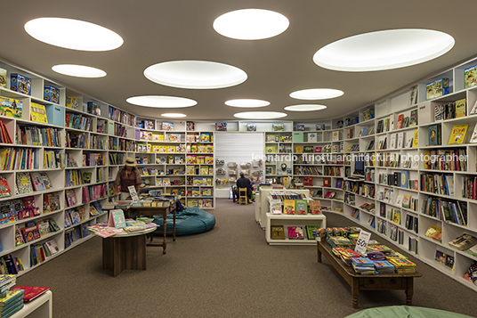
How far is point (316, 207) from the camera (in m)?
5.645
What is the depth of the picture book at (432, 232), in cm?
439.8
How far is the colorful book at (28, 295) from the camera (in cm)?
219.7
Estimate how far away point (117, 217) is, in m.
3.980
